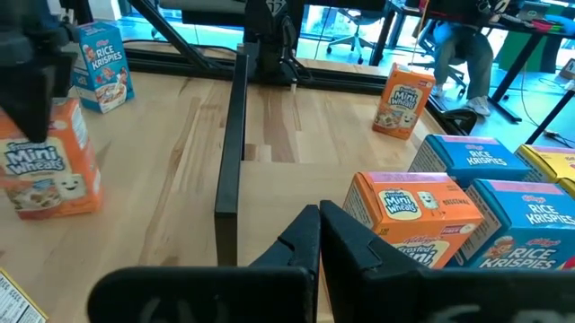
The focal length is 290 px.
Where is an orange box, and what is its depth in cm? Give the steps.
Position in the image: (414, 206)
Edge pixels: (368, 172), (463, 242)
Size in the image = sqrt((463 - 368)^2 + (242 - 172)^2) = 118 px
True size: about 7.8 cm
Depth = focal length * true size / size in the image = 290 * 7.8 / 118 = 19.2 cm
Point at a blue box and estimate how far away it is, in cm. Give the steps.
Position in the image: (102, 81)
Edge pixels: (89, 23), (109, 111)
Size in the image = sqrt((109 - 89)^2 + (111 - 23)^2) = 90 px
True size: about 13.3 cm
Depth = focal length * true size / size in the image = 290 * 13.3 / 90 = 42.9 cm
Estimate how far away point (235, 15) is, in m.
0.897
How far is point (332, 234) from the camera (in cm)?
8.2
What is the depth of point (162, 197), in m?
0.366
